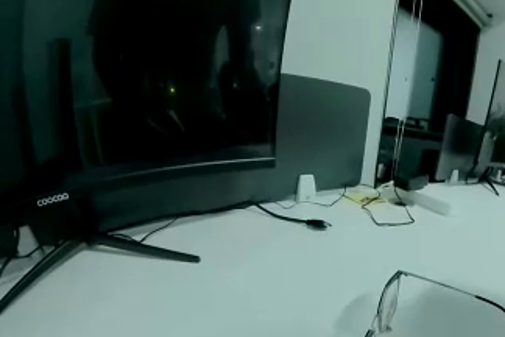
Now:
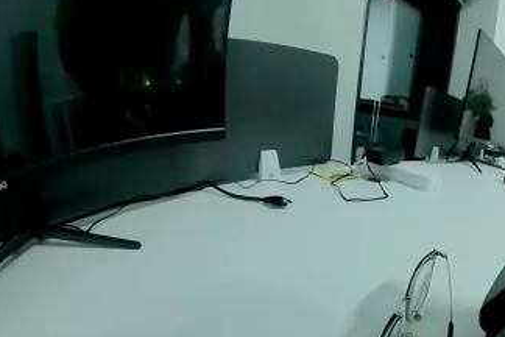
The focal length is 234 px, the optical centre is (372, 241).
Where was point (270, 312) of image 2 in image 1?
[326, 323]
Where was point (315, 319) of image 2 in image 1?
[363, 329]
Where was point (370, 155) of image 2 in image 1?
[396, 180]
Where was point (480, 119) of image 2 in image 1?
[498, 139]
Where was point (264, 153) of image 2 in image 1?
[302, 177]
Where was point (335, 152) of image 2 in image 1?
[364, 176]
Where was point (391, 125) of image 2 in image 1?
[413, 145]
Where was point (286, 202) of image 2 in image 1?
[326, 225]
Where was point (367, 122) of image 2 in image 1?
[390, 143]
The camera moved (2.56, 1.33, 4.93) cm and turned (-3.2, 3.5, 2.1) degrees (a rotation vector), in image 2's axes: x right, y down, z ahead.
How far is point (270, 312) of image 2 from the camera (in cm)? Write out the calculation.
Match in image 1: (326, 323)
Lens distortion: too large to triangulate
Depth ~ 17.9 cm
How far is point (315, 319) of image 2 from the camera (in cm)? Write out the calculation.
Match in image 1: (363, 329)
Lens distortion: small
Without the rotation = (363, 329) rotated by (3.2, -3.5, -2.1) degrees = (352, 315)
Disparity in x = 352 - 315 = 37 px
Pixels from centre = 352 - 372 = -20 px
Depth = (focal length * move right - pixels from centre * move ahead) / disparity = (234 * 2.56 - (-20) * 4.93) / 37 = (599.04 - (-98.6)) / 37 = 697.64 / 37 = 18.9 cm
